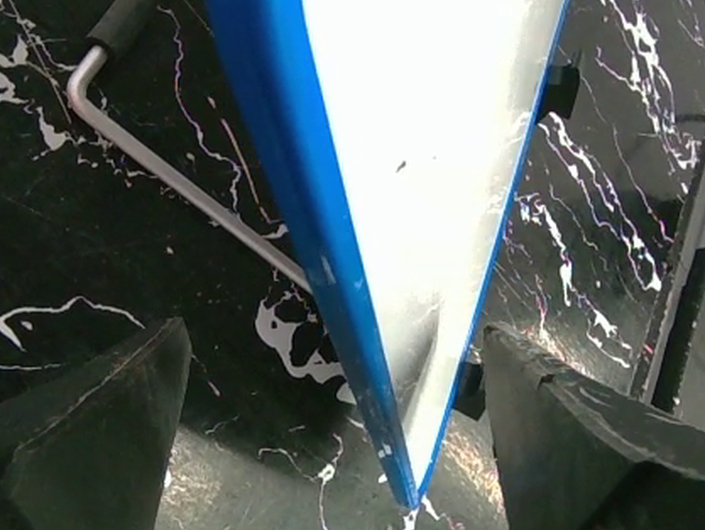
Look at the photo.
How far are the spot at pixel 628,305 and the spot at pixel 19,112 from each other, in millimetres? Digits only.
314
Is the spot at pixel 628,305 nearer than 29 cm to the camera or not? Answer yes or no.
No
